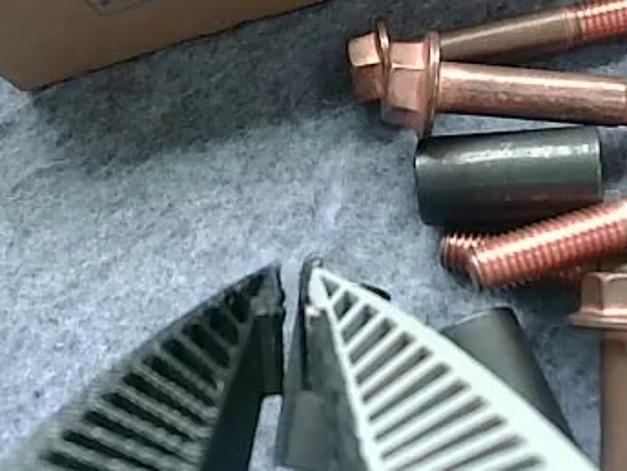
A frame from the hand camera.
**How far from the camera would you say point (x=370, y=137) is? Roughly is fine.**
The camera sees point (x=370, y=137) at a depth of 177 mm.

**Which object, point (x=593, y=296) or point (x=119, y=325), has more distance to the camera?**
From the camera's viewpoint, the farther of point (x=593, y=296) and point (x=119, y=325) is point (x=119, y=325).

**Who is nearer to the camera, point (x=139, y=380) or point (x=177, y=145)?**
Looking at point (x=139, y=380) and point (x=177, y=145), the camera sits closer to point (x=139, y=380).

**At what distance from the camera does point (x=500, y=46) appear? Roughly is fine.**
Point (x=500, y=46) has a depth from the camera of 166 mm.

